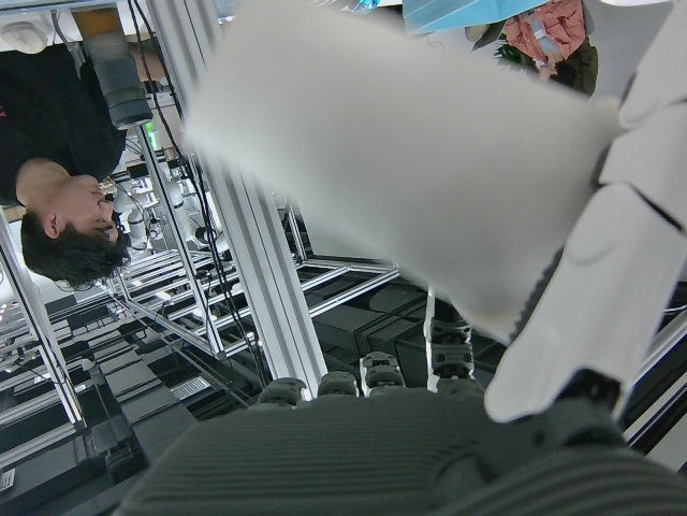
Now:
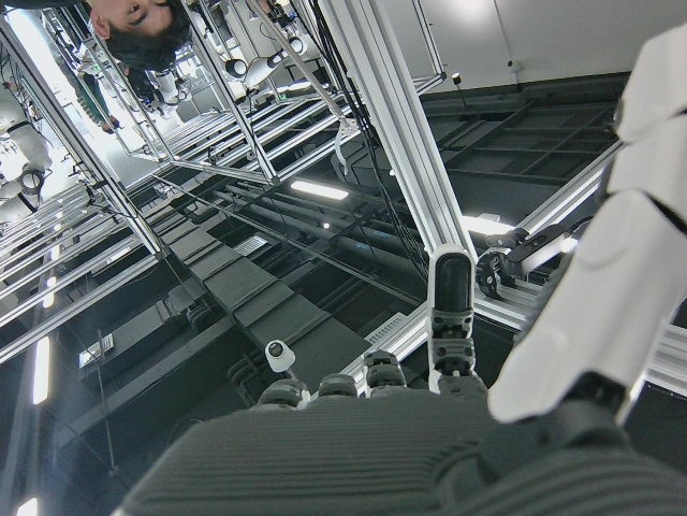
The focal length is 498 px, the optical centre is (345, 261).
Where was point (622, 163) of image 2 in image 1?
moved
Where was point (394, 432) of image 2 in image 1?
on the gripper
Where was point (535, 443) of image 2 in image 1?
on the gripper
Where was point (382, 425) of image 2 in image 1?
on the gripper
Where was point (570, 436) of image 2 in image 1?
on the gripper
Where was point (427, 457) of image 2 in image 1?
on the gripper
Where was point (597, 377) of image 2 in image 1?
on the gripper
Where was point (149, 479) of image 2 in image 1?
on the gripper
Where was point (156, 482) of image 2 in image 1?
on the gripper
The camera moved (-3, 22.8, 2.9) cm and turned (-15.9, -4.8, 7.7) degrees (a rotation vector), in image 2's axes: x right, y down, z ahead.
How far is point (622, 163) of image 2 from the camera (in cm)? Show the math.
Match in image 1: it moved, so can't triangulate
Estimated depth ≈ 11.3 cm
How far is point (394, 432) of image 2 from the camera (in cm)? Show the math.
Match in image 1: it moves with the camera, so can't triangulate
Estimated depth ≈ 11.2 cm
